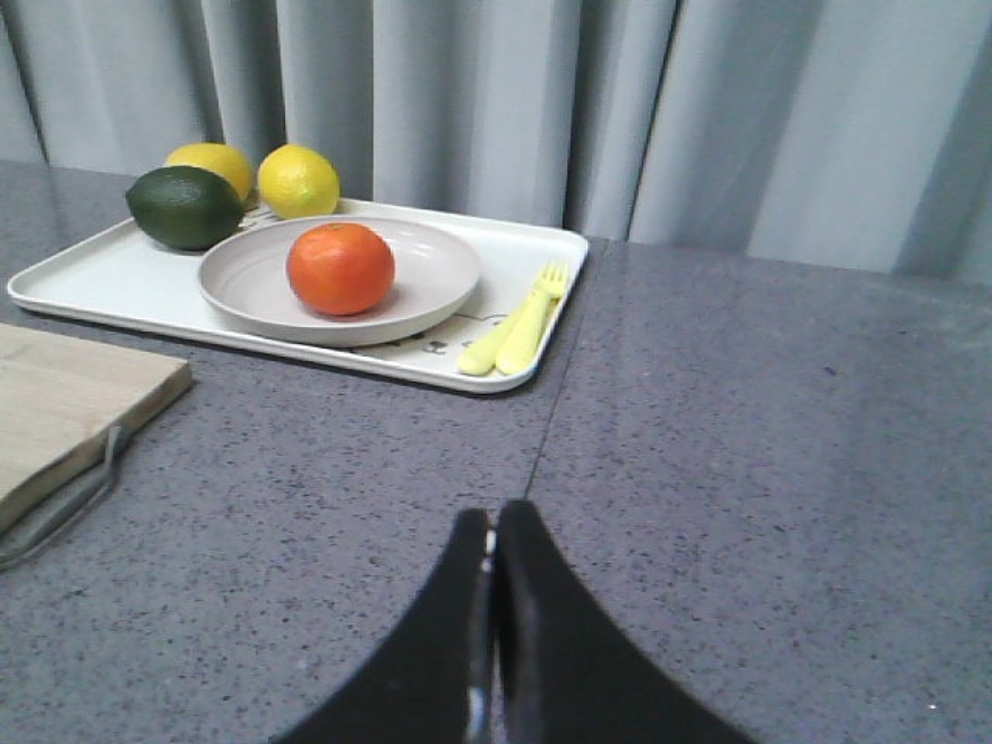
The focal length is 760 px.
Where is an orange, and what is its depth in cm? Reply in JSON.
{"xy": [338, 264], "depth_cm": 49.6}
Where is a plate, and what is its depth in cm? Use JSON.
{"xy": [242, 272], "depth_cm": 57.6}
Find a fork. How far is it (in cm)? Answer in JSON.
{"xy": [518, 349], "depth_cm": 48.8}
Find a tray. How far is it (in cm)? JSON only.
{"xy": [112, 279], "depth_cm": 57.2}
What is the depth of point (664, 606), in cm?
32.6
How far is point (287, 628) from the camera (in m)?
0.31
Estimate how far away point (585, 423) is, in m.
0.44
